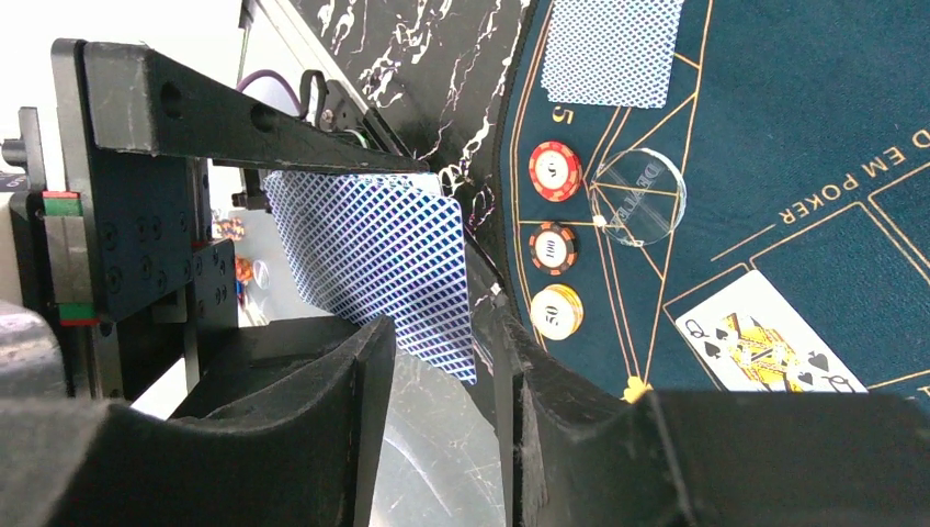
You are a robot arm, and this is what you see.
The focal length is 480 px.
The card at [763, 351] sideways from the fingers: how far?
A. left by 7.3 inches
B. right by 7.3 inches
B
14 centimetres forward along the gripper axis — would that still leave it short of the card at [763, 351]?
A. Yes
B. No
B
